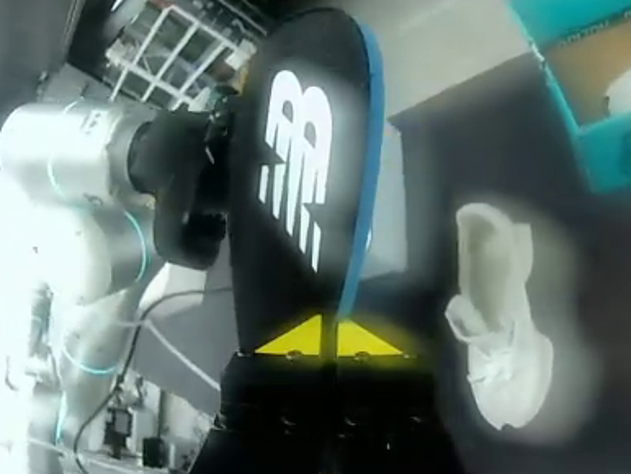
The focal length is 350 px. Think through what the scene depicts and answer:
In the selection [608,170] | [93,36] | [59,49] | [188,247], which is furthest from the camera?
[93,36]

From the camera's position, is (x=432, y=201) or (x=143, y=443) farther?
(x=143, y=443)

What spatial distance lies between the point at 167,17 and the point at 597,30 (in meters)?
3.993

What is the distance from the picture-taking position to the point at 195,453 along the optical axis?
198.9 cm

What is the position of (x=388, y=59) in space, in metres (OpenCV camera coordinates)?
(0.484, -1.180, 2.057)

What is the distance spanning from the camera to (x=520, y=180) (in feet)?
1.462

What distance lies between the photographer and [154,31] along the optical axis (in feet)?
9.268

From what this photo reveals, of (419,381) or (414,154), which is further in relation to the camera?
(414,154)

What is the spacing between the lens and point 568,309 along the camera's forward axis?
1.126ft

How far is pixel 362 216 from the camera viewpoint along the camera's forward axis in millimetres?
107

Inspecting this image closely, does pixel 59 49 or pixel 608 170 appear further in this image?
pixel 59 49

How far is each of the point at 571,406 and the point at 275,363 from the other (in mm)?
417

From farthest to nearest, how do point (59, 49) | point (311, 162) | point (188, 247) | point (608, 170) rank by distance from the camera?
point (59, 49) > point (608, 170) > point (188, 247) > point (311, 162)

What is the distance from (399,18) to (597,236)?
2414mm

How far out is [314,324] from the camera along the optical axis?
115 mm

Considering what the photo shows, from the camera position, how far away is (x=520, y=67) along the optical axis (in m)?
0.485

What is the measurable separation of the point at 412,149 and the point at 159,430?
317.5 centimetres

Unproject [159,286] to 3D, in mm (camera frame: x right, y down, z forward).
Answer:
(-512, 176, 1052)

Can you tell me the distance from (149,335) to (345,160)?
1584 mm

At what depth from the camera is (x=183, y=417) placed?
7.773 feet

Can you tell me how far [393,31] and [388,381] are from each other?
259.4 cm

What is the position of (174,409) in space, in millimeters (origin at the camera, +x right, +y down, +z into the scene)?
(-1216, 1519, 2545)

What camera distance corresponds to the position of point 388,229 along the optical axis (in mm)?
549
